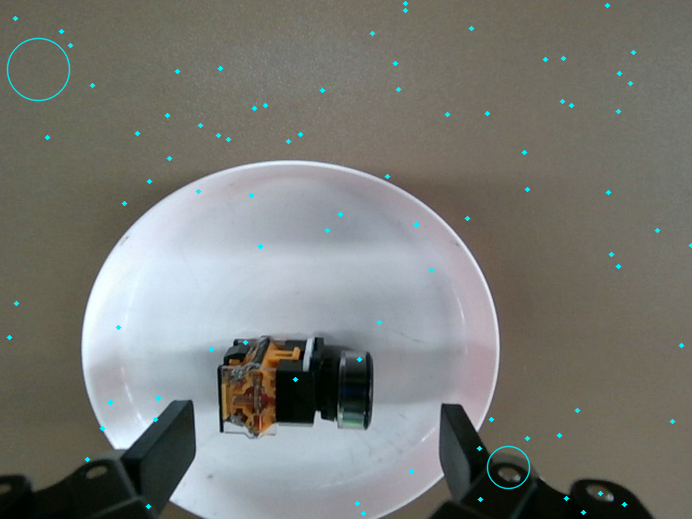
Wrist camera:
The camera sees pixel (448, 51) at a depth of 17.6 cm.
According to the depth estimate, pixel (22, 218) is 18.2 cm from the camera.
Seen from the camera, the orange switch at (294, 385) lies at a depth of 17.8 cm.
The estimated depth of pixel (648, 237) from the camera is 20.3 cm.
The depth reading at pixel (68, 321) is 19.5 cm.
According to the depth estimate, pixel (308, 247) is 19.0 cm from the camera.
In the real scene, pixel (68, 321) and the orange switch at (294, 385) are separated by 11.3 cm, point to point.
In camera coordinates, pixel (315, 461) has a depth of 22.0 cm.
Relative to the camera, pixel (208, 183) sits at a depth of 16.6 cm.
